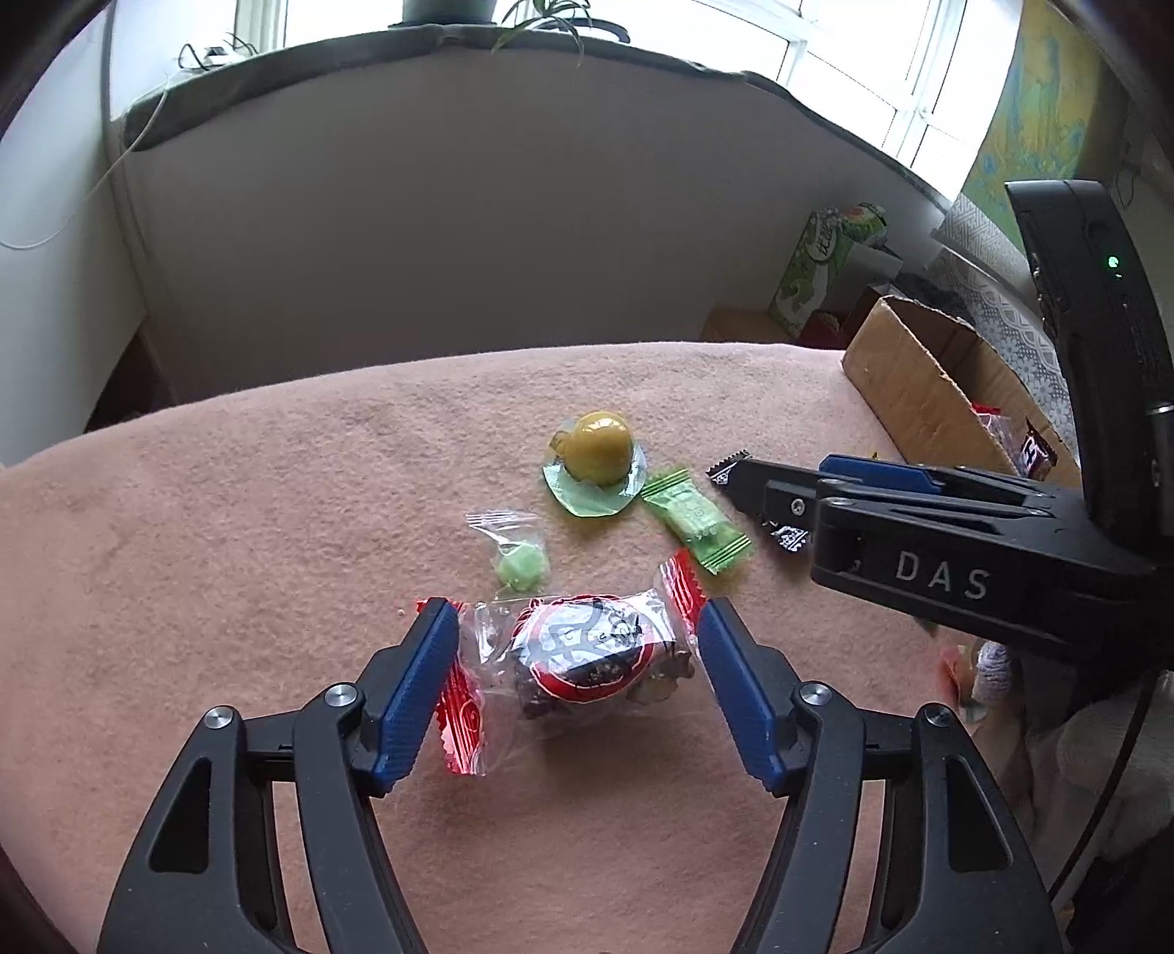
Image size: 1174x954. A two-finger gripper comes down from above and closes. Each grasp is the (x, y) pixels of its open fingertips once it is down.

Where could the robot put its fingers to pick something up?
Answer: [[505, 472], [668, 447]]

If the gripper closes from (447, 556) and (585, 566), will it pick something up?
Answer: Yes

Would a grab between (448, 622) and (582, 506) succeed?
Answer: No

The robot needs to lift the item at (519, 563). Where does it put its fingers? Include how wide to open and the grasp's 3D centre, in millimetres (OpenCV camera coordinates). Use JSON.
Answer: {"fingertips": [[423, 562], [613, 556]], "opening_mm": 62, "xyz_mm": [-19, 23, 144]}

